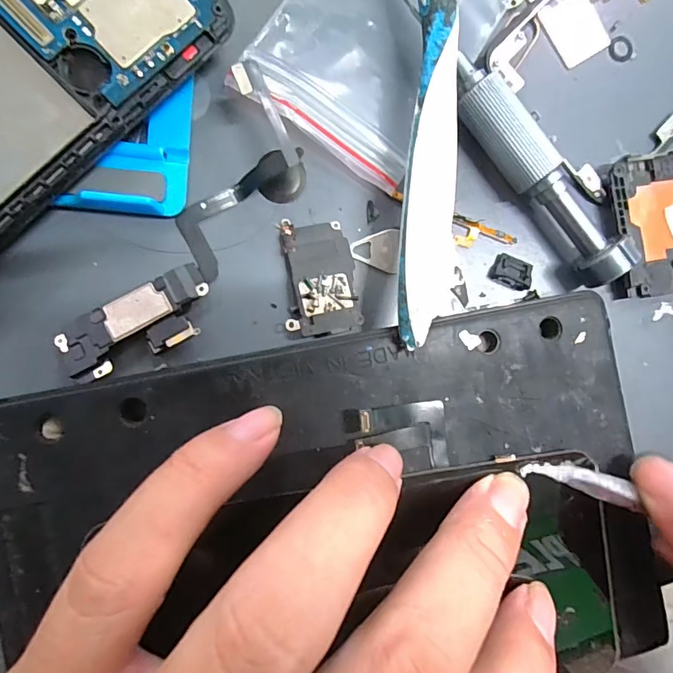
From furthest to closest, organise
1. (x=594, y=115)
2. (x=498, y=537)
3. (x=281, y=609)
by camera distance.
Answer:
(x=594, y=115) > (x=498, y=537) > (x=281, y=609)

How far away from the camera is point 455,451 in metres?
0.131

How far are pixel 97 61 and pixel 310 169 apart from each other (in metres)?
0.062

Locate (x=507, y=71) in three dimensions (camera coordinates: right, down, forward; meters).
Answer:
(0.056, -0.086, 0.147)

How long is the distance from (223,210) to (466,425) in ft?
0.317

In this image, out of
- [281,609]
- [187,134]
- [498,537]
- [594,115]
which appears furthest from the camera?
[594,115]

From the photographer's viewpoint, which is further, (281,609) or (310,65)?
(310,65)

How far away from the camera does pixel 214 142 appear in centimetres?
13.8

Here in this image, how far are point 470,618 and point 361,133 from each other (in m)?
0.132

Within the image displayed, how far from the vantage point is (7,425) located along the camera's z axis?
0.113 m

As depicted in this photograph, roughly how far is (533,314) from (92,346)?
0.416ft

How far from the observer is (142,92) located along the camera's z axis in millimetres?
122

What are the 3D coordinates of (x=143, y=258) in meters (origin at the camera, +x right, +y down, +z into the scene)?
(-0.057, -0.023, 0.133)

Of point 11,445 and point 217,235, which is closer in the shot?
point 11,445

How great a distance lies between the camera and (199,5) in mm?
122

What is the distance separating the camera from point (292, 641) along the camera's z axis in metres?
0.070

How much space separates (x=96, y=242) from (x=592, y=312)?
0.488 ft

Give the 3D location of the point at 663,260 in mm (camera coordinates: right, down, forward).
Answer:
(112, -26, 156)

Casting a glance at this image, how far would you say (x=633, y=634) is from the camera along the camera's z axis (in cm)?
13.5

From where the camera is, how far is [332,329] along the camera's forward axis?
133 millimetres

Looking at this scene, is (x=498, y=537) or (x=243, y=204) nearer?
(x=498, y=537)

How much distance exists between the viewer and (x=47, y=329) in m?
0.127

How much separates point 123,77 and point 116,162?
0.87 inches
